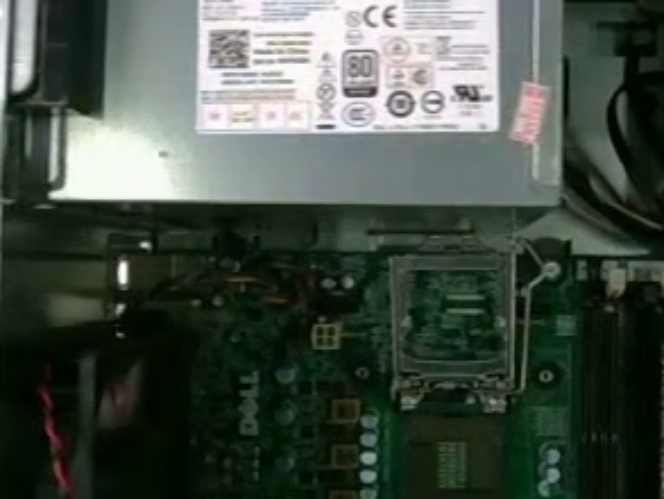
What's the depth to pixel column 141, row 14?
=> Looks like 237 mm.
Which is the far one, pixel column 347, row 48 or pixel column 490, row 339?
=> Pixel column 490, row 339 is farther.
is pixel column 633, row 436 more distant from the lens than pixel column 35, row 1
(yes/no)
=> yes
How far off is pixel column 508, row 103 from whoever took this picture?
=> Looks like 225 mm.
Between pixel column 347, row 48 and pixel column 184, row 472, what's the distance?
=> Roughly 164 mm in a straight line.
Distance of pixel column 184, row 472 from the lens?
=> Around 317 mm.
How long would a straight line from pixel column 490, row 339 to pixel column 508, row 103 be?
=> About 156 mm.
